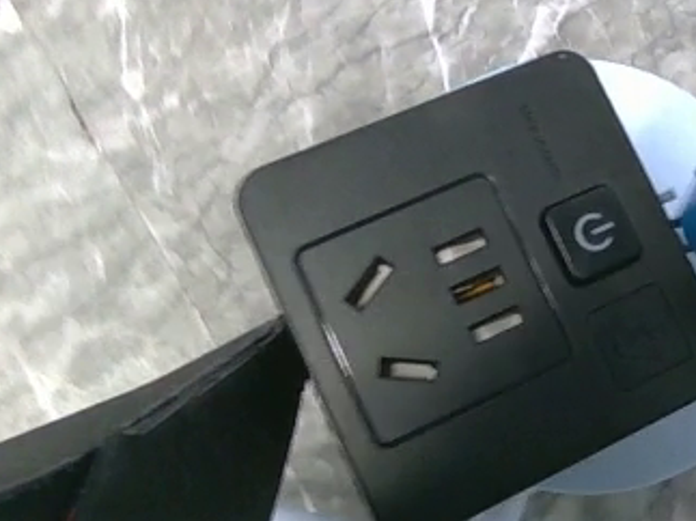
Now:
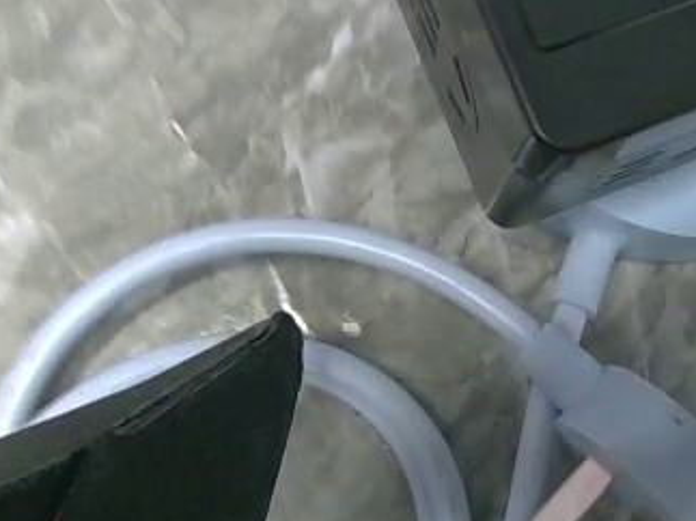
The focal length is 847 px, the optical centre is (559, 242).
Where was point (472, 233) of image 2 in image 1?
hidden
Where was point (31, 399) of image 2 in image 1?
out of view
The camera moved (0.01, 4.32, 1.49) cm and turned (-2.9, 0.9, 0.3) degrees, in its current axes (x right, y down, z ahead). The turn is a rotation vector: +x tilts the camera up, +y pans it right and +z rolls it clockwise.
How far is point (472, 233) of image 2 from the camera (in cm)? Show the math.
Match in image 1: hidden, so can't triangulate
Estimated depth ≈ 19.2 cm
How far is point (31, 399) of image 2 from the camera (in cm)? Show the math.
Match in image 1: out of view, so can't triangulate
Estimated depth ≈ 16.7 cm
